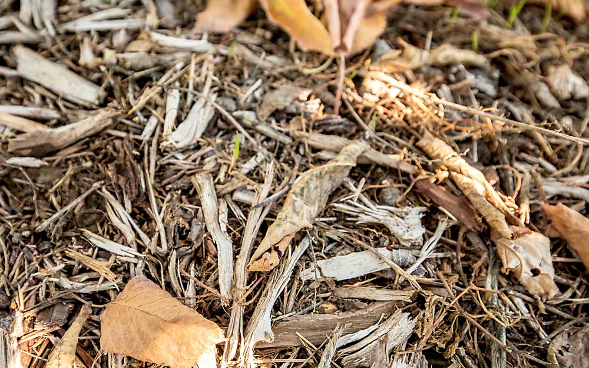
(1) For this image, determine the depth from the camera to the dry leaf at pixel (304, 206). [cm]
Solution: 28.7 cm from the camera.
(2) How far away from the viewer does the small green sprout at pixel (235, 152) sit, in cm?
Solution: Its depth is about 30.3 cm.
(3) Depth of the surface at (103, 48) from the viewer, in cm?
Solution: Close to 34.4 cm.
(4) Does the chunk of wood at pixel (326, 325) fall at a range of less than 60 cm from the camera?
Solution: yes
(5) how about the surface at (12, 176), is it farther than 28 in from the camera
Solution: no
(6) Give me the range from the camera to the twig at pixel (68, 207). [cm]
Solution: Approximately 29.3 cm.
